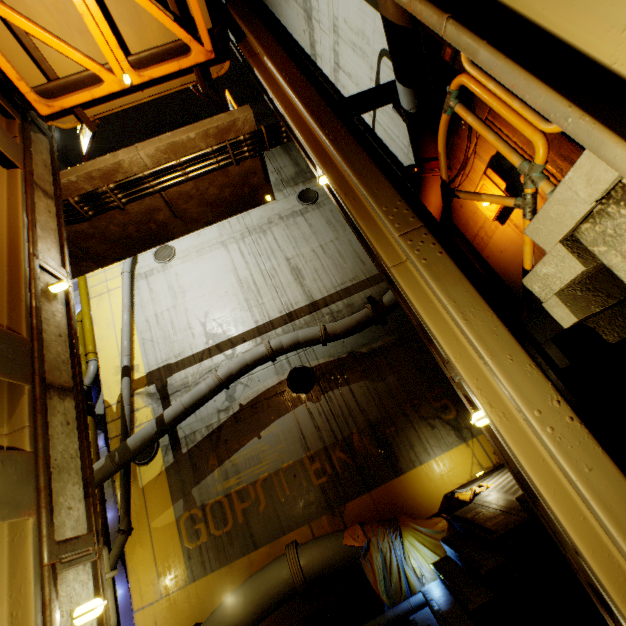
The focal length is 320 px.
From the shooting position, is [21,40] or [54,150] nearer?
[21,40]

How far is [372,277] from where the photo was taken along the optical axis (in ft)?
34.4

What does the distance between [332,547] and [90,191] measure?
8.03m

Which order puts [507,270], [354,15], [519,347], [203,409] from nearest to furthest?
[519,347], [507,270], [354,15], [203,409]

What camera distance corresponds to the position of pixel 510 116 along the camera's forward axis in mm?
2295

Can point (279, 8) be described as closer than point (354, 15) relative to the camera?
No

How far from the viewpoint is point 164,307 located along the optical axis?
35.0 ft

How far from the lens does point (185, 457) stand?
857cm

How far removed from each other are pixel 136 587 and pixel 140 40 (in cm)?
1070

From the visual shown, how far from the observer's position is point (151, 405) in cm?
927

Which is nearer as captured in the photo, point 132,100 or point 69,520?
point 69,520

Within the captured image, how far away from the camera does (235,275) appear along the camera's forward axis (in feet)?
36.0

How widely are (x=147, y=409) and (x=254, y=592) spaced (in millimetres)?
5431

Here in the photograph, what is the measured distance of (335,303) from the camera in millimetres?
10190

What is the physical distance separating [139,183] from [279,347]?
4.76 meters

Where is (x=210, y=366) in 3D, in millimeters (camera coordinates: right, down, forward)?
(-3093, 1613, 9629)

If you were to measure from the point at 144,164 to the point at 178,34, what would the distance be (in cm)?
197

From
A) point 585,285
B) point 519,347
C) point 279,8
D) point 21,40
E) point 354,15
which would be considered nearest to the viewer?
point 519,347

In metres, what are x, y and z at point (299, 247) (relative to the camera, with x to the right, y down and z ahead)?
(-0.48, -2.30, 11.26)

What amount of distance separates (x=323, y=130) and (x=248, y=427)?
772 centimetres

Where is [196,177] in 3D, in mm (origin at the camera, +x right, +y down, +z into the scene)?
(-2167, -2516, 5961)

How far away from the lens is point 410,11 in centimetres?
145

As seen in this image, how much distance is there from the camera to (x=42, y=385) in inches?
113
